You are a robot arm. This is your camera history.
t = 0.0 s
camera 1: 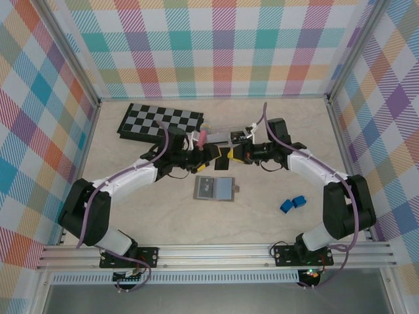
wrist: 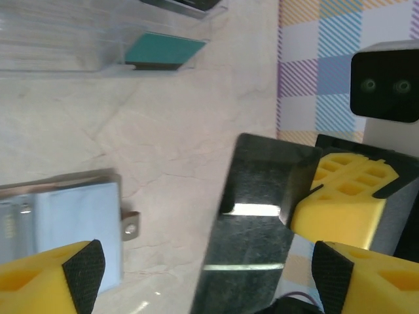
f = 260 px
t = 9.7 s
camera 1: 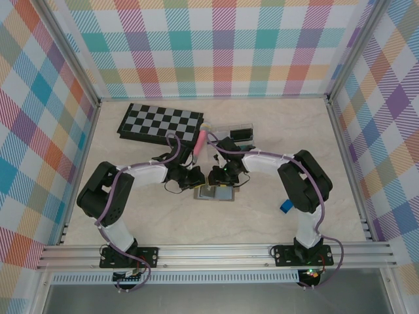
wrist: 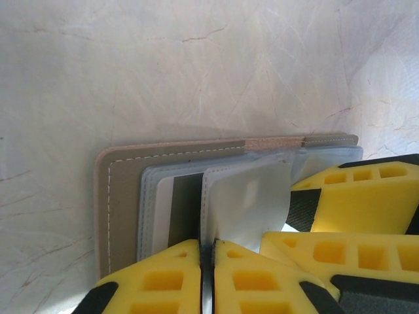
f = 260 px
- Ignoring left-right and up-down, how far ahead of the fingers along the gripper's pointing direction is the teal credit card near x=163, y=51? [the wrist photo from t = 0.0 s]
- ~18.0 cm.
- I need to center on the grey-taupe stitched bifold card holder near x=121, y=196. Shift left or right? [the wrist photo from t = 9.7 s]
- Left.
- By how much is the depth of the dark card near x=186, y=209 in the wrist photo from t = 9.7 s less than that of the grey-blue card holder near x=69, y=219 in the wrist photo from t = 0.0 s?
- 10.3 cm.
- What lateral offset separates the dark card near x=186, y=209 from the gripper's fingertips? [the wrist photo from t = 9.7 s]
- Left by 0.7 cm.
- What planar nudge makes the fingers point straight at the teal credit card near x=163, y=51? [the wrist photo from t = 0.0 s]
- Left by 3.8 cm and up by 5.8 cm.
